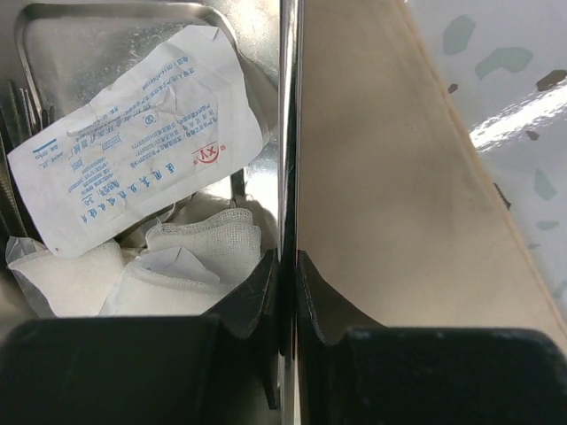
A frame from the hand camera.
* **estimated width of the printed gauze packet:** 1.9 inches
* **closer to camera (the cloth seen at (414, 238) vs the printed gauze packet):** the printed gauze packet
